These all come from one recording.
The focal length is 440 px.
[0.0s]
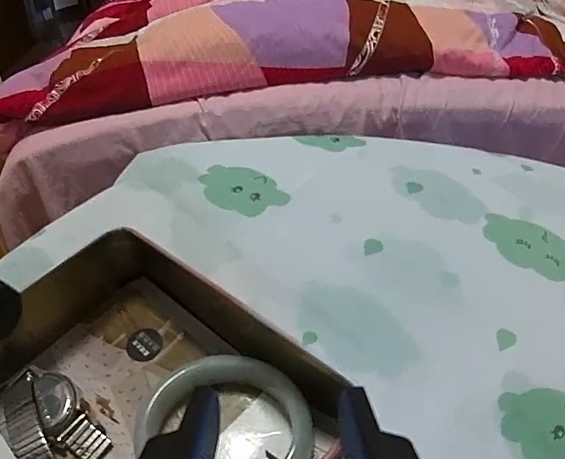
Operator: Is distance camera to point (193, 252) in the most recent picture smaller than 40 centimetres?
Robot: yep
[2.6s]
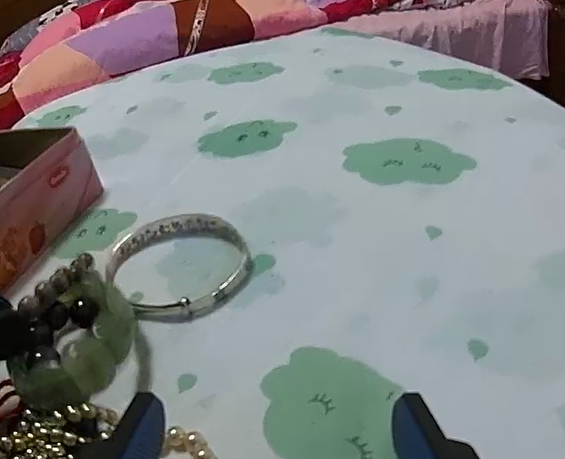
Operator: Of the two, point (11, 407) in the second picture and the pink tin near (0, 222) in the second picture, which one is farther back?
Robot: the pink tin near (0, 222) in the second picture
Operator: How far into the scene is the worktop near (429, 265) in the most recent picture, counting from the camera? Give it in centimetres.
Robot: 17.0 centimetres or so.
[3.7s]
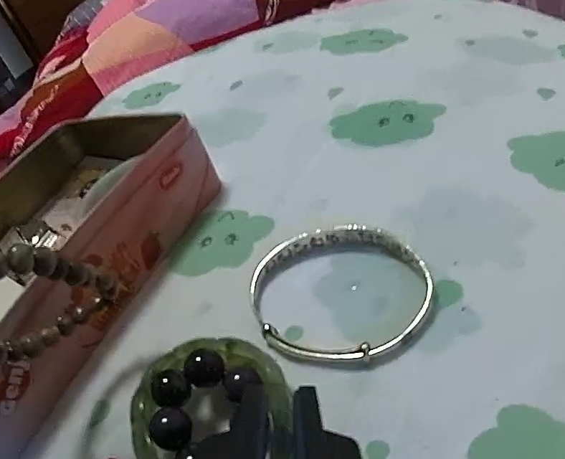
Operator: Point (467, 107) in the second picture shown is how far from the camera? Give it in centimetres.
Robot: The camera is 26.3 centimetres from point (467, 107) in the second picture shown.
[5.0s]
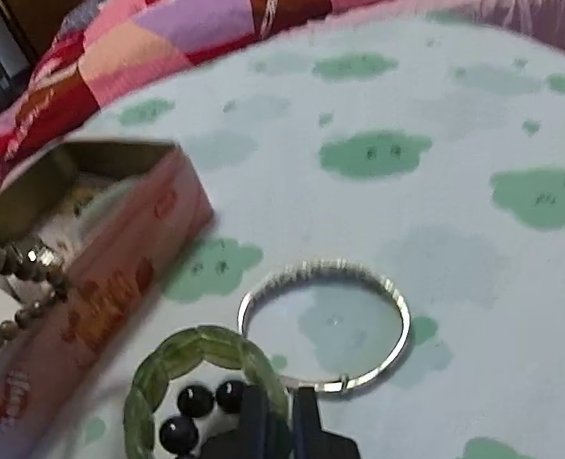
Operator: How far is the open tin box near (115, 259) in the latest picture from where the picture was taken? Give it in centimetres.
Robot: It's 20.1 centimetres away.
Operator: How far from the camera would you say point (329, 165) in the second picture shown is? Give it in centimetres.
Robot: It's about 24.0 centimetres away.
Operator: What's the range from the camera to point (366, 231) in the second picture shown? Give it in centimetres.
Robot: Somewhere near 19.4 centimetres.
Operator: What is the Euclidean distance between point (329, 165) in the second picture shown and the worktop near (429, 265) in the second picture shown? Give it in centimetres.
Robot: My estimate is 9.2 centimetres.
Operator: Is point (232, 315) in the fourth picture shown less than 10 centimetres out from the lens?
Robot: nope
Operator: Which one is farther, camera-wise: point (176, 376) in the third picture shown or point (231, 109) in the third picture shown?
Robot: The farther one is point (231, 109) in the third picture shown.
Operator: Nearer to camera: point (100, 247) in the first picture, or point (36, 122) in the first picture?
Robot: The nearer one is point (100, 247) in the first picture.
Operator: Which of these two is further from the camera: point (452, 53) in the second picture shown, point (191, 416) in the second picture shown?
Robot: Point (452, 53) in the second picture shown sits farther back.
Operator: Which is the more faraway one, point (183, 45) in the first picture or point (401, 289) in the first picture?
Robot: Point (183, 45) in the first picture, it's more distant.
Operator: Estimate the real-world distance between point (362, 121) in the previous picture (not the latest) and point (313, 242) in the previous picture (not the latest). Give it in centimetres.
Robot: About 9.3 centimetres.
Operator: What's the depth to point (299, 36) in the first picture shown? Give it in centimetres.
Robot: The camera is 76.9 centimetres from point (299, 36) in the first picture shown.
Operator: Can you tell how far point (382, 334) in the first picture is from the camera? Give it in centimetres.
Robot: Point (382, 334) in the first picture sits about 20.7 centimetres away.
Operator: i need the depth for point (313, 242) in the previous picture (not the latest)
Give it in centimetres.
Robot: Maybe 18.9 centimetres.
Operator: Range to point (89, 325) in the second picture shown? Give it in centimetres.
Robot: 15.7 centimetres, roughly.
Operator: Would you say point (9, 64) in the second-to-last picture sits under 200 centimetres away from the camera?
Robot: nope
